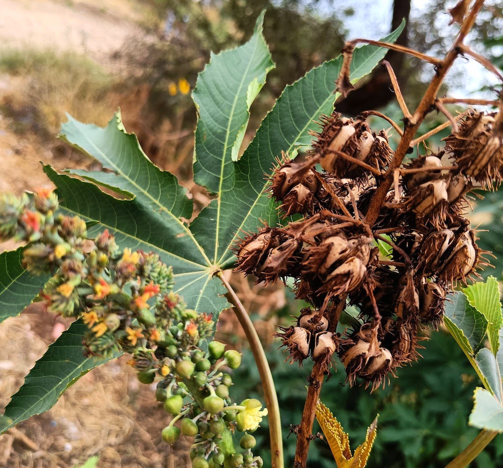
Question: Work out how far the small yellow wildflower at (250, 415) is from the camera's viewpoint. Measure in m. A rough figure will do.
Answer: approx. 0.21 m

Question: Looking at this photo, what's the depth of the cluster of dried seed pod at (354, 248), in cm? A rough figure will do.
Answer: approx. 19 cm

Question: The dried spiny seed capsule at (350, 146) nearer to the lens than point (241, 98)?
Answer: yes

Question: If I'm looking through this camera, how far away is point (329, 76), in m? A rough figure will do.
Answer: approx. 0.27 m

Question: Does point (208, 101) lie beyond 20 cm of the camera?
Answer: yes

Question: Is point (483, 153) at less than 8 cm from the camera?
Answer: no

